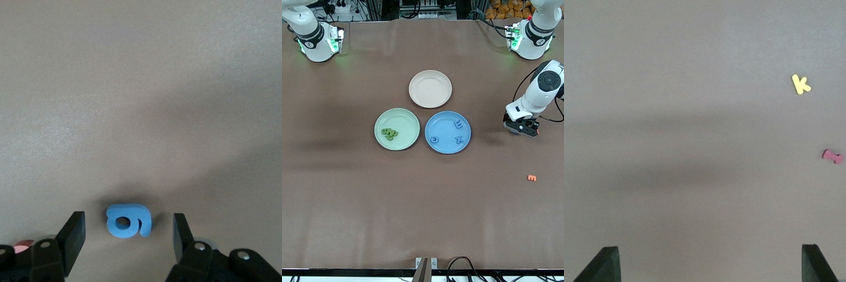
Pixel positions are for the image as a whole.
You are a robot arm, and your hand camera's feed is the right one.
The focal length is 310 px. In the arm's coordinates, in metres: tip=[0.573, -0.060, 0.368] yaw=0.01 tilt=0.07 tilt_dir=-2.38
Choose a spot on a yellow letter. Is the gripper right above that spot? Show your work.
Yellow letter: at (801, 84)
Going straight down, the gripper lands at: (734, 136)
Gap right in the image ≈ 0.112 m
Gap up in the image ≈ 0.085 m
Image right, in the arm's axes = (cos(yaw), sin(yaw)) = (cos(0.01), sin(0.01)) = (1.000, 0.010)
Image up, in the arm's axes = (-sin(yaw), cos(yaw)) = (-0.010, 1.000)
Move = gap right × image right + gap up × image up = 0.112 × (1.000, 0.010) + 0.085 × (-0.010, 1.000) = (0.111, 0.086) m
Target = tip + move = (0.573, -0.060) + (0.111, 0.086) = (0.684, 0.026) m
Length of the move = √(0.111² + 0.086²) = 0.140 m
Lined up (within 0.02 m)? 0.140 ≥ 0.02, so no
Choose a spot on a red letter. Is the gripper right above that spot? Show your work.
Red letter: at (833, 157)
Going straight down, the gripper lands at: (734, 136)
Gap right in the image ≈ 0.169 m
Gap up in the image ≈ -0.037 m
Image right, in the arm's axes = (cos(yaw), sin(yaw)) = (cos(0.01), sin(0.01)) = (1.000, 0.010)
Image up, in the arm's axes = (-sin(yaw), cos(yaw)) = (-0.010, 1.000)
Move = gap right × image right + gap up × image up = 0.169 × (1.000, 0.010) + (-0.037) × (-0.010, 1.000) = (0.169, -0.035) m
Target = tip + move = (0.573, -0.060) + (0.169, -0.035) = (0.742, -0.095) m
Length of the move = √(0.169² + (-0.035)²) = 0.173 m
Lined up (within 0.02 m)? 0.173 ≥ 0.02, so no
